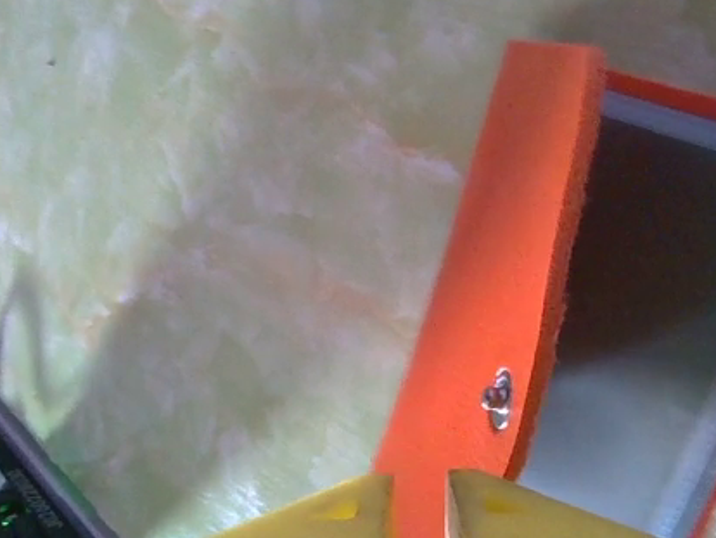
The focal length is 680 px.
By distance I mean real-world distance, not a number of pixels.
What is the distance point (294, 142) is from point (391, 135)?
37mm

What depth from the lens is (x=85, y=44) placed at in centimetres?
27.8

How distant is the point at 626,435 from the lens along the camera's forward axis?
5.49 inches

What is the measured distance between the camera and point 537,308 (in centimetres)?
11.5

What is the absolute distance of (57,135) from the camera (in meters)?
0.300

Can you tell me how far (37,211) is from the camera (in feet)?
1.053

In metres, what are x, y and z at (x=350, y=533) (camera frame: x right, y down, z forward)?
(-0.001, 0.029, 0.075)

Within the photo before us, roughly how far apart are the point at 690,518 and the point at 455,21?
0.122 m

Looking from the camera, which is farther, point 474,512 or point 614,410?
point 614,410

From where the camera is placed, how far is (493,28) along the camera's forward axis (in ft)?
0.503

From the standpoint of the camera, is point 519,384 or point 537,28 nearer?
point 519,384

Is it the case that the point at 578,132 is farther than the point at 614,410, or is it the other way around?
the point at 614,410

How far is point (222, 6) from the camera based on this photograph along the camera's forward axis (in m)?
0.218

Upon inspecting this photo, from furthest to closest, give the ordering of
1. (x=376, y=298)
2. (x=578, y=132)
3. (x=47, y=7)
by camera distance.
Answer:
(x=47, y=7)
(x=376, y=298)
(x=578, y=132)

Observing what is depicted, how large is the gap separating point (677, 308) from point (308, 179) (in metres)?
0.110

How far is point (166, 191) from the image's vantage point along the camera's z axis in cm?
24.8

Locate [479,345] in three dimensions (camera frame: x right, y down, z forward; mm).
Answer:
(25, 15, 136)

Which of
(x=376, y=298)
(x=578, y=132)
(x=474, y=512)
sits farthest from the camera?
(x=376, y=298)

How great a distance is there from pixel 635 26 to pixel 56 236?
263 mm

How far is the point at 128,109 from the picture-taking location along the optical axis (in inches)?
10.27

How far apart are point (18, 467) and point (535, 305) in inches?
12.62

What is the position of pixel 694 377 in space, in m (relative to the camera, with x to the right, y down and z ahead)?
(0.066, 0.022, 0.129)

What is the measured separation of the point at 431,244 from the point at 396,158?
2.5 cm
